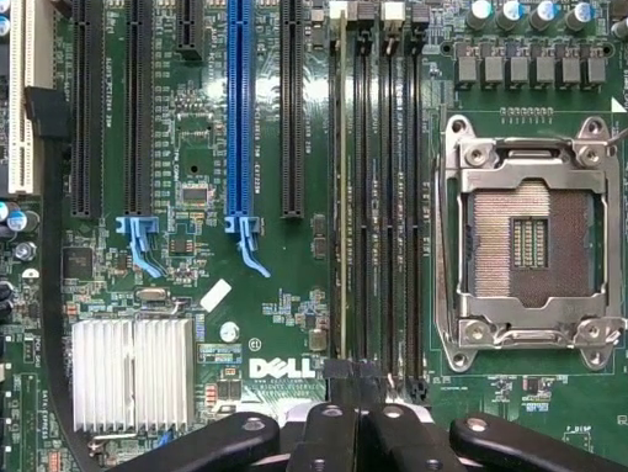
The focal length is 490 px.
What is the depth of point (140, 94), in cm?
19.4
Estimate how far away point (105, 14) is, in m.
0.20
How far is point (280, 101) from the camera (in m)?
0.20
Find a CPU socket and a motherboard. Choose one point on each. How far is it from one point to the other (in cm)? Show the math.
CPU socket: at (528, 248), depth ≈ 19.5 cm
Motherboard: at (326, 155), depth ≈ 19.6 cm
Difference in the image plane ≈ 9.0 cm
Depth difference = 19.6 - 19.5 = 0.1 cm
Distance = sqrt(difference in the image plane^2 + depth difference^2) = sqrt(9.0^2 + 0.1^2) = 9.0 cm
